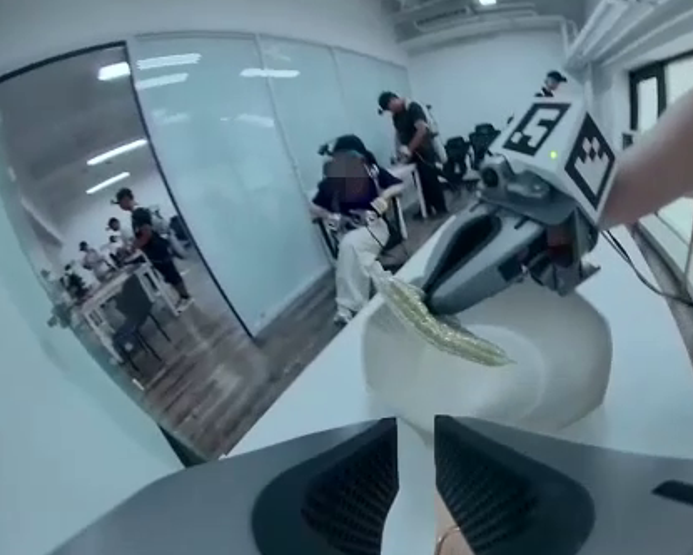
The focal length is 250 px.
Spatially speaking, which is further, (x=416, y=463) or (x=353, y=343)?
(x=353, y=343)

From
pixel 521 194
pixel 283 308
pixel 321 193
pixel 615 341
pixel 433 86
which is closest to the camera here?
pixel 521 194

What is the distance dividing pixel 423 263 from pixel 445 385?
41.1cm

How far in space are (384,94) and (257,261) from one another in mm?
2382

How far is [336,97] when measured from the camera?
271.1 cm

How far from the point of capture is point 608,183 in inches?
4.58

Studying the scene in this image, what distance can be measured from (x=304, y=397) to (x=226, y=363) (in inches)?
75.17

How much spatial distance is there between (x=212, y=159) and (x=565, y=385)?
2.293m

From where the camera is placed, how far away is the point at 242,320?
2.099 m

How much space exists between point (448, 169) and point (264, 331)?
3710 mm

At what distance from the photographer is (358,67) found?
291.2cm

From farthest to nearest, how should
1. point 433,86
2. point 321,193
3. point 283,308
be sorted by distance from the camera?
1. point 433,86
2. point 283,308
3. point 321,193

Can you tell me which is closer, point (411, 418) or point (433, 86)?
point (411, 418)

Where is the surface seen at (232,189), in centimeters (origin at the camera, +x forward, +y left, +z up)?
(196.9, 91.4, 68.9)

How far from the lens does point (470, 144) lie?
11.734 feet

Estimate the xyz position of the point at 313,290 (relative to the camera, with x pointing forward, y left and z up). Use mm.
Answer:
(2519, 330, -121)

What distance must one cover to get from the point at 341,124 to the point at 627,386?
3.324 m

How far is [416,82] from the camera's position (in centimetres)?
403.7

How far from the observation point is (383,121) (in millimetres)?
3470

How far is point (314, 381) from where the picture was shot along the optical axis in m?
0.405

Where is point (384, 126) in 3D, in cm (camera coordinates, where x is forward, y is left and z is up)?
(351.5, -48.9, 229.8)

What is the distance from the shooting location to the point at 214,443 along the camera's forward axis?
52.22 inches
